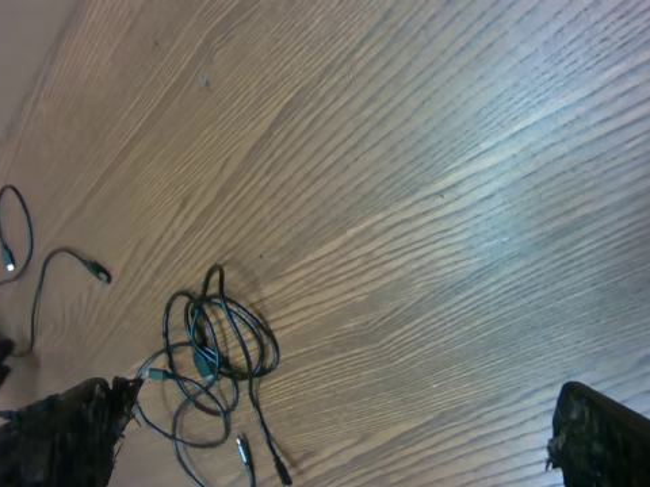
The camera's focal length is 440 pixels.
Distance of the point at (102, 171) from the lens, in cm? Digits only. 52
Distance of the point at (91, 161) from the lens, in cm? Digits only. 53
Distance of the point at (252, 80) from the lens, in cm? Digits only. 38
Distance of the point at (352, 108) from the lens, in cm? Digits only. 34
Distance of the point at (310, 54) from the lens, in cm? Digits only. 35
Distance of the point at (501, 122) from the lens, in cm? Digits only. 28
